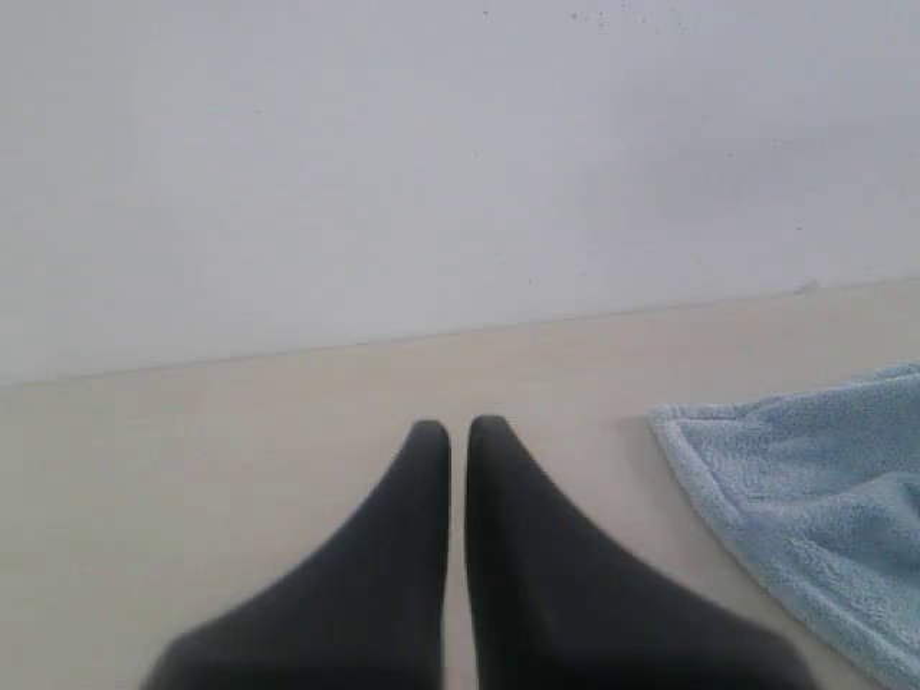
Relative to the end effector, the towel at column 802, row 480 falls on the right.
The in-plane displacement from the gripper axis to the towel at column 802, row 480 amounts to 21.0 cm to the right and 17.8 cm down.
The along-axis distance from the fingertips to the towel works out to 27.3 cm.
